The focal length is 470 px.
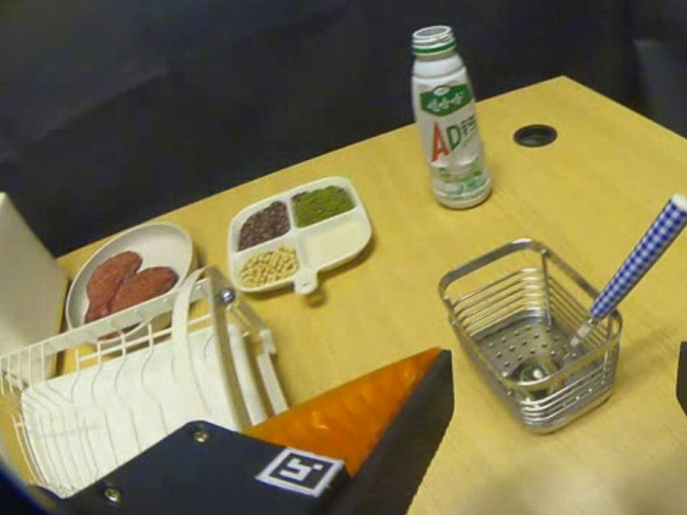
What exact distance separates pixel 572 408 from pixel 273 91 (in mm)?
637

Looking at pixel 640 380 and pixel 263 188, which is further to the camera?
pixel 263 188

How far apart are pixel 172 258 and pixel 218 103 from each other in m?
0.286

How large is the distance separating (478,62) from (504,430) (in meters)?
0.693

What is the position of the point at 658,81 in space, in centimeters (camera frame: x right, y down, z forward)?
(55.4, -36.7, 65.7)

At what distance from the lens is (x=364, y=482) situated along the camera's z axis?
0.091 meters

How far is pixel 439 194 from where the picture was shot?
0.471 m

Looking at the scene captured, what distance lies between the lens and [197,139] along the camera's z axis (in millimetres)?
702

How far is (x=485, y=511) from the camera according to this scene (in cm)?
24.7

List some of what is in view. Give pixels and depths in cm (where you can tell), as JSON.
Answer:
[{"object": "wire basket", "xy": [534, 335]}, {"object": "dish rack", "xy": [121, 385]}, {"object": "spoon", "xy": [640, 263], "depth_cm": 17.3}]

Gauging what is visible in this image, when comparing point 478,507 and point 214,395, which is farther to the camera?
point 214,395

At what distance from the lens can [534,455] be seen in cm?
26.1

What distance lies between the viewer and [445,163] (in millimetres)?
432

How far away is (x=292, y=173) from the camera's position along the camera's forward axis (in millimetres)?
651

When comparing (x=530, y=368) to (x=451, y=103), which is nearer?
(x=530, y=368)

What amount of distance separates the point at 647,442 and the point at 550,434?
61mm

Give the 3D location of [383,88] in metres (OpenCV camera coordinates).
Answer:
(0.051, -0.309, 0.729)

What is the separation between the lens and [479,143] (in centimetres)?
42.3
